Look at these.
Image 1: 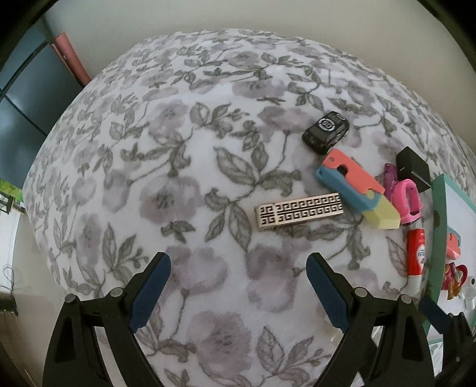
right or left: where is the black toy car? Right
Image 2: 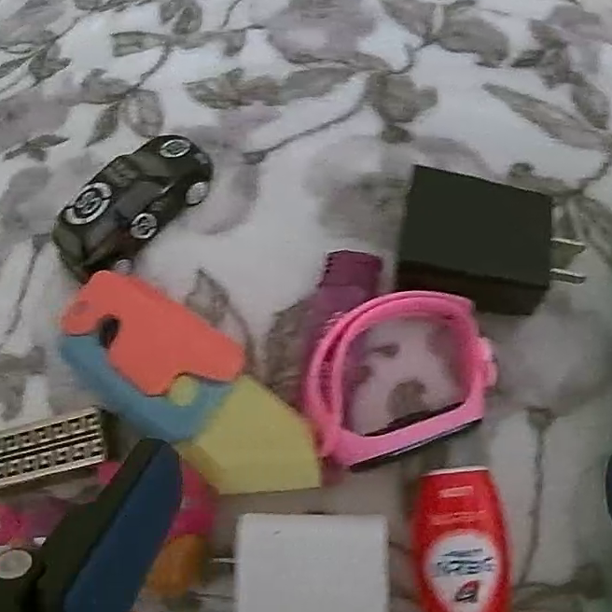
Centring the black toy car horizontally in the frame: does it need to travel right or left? Right
